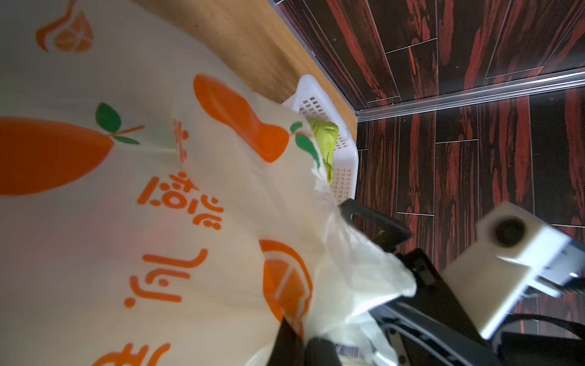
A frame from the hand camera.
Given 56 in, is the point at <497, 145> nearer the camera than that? Yes
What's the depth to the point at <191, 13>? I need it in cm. 26.9 cm, roughly.
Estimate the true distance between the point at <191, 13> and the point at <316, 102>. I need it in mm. Roughly 205 mm in a straight line.
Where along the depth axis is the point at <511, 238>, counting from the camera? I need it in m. 0.140 m.
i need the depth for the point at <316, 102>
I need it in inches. 13.9 in, roughly.
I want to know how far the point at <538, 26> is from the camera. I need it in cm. 40.9 cm or so.
